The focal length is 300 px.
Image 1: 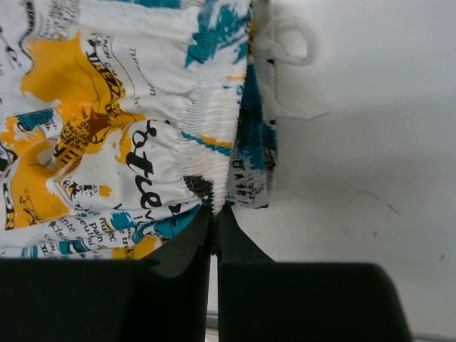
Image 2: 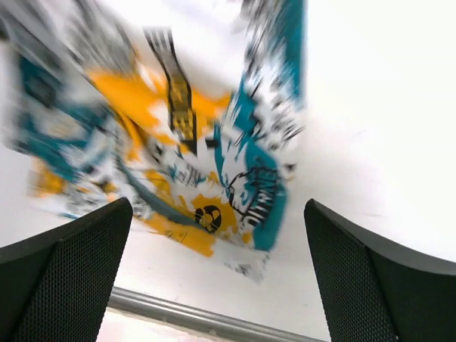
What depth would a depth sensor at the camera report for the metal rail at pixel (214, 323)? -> 34.6 centimeters
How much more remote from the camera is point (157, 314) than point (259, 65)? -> 9.3 centimeters
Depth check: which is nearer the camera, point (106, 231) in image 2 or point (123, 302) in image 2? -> point (106, 231) in image 2
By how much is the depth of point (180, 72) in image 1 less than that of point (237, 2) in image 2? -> 5.3 centimeters
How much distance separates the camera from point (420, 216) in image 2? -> 27.8 centimeters
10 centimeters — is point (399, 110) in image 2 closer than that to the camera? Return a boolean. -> false
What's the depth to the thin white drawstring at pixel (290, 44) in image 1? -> 19.7 centimeters
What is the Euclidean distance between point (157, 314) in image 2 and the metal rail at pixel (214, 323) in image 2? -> 7.1 centimeters
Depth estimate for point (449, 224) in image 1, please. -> 21.2 centimeters
